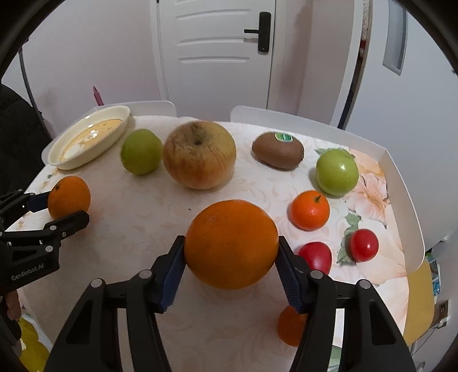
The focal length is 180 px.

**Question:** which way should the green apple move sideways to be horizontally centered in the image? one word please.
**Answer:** left

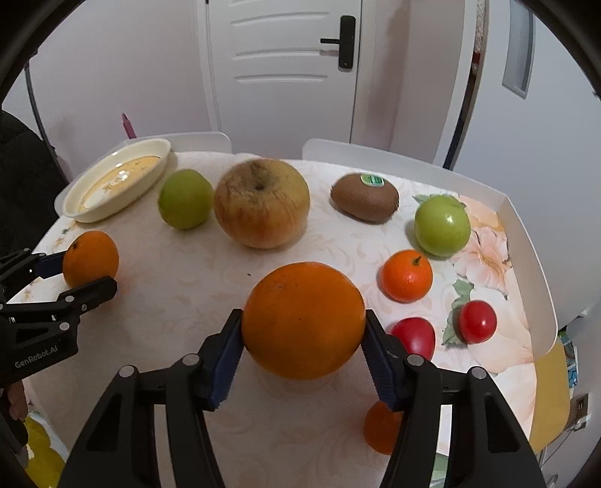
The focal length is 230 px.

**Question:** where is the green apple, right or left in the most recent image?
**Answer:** right

